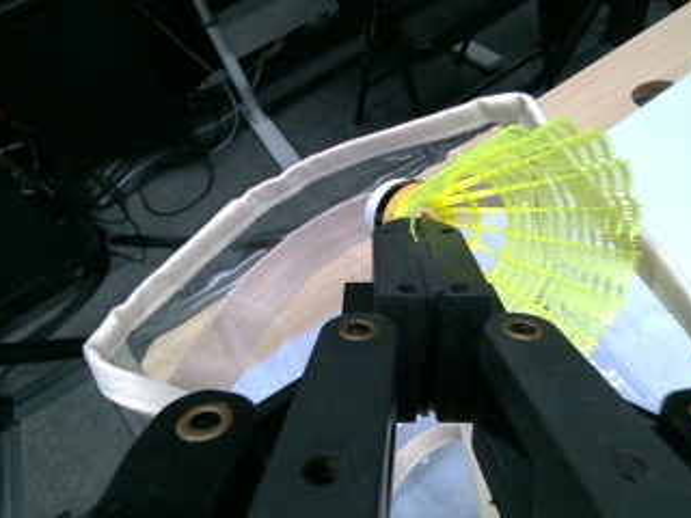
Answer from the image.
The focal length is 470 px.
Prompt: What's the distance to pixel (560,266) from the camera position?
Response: 15.9 cm

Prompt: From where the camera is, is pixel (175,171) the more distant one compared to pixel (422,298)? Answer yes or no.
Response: yes

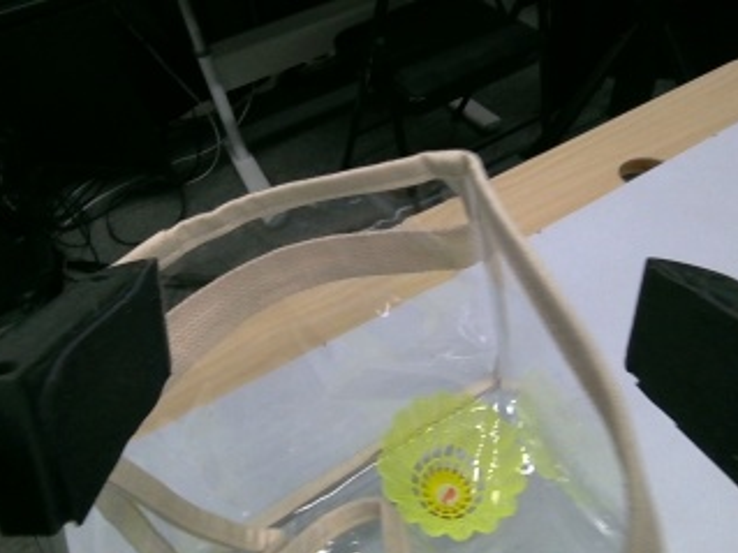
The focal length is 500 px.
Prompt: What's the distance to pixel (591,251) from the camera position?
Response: 39.4 cm

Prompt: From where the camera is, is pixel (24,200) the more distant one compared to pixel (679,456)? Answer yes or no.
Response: yes

